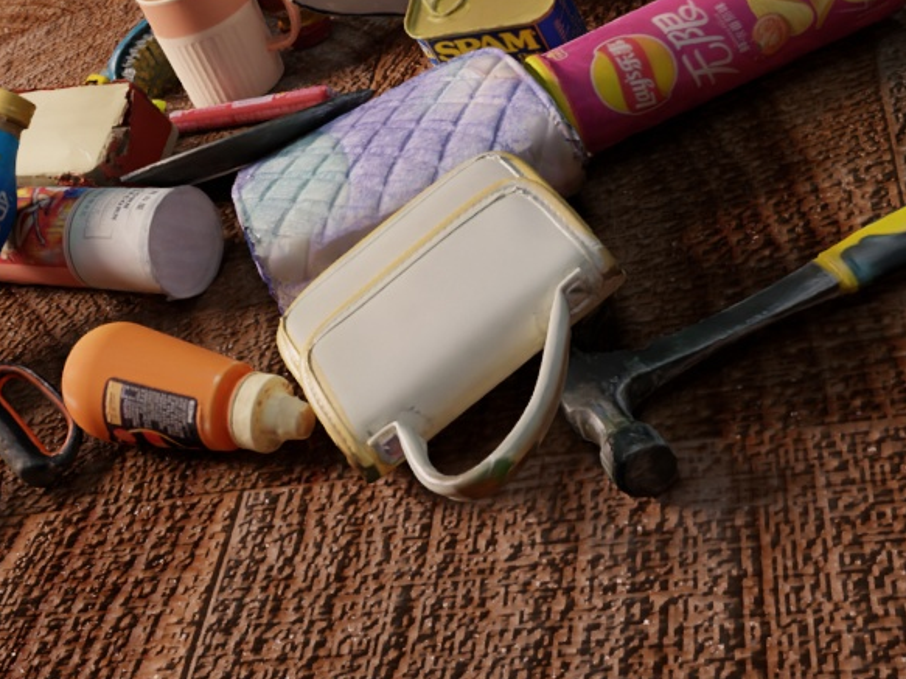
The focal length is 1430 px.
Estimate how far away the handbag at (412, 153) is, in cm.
83.9
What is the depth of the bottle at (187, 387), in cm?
77.1
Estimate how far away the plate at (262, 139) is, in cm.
95.6
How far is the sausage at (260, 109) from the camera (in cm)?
106.4
